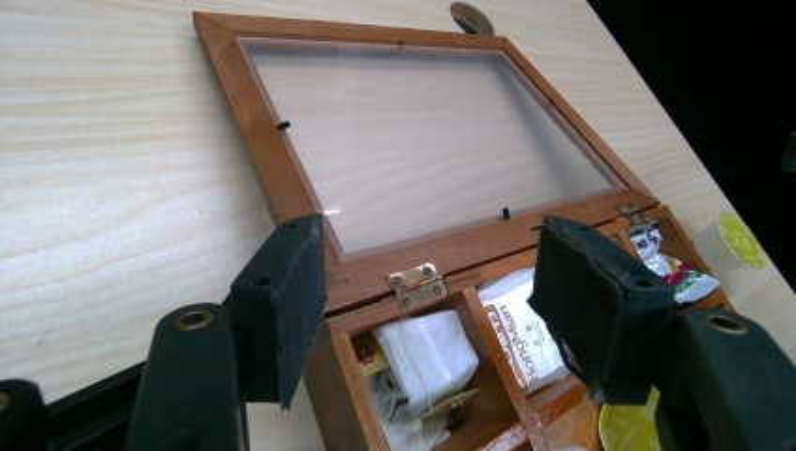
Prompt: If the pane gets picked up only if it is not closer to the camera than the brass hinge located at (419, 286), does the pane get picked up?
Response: yes

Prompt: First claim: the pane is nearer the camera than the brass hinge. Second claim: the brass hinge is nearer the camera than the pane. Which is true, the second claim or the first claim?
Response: the second claim

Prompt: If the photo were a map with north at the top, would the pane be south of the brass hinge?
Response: no

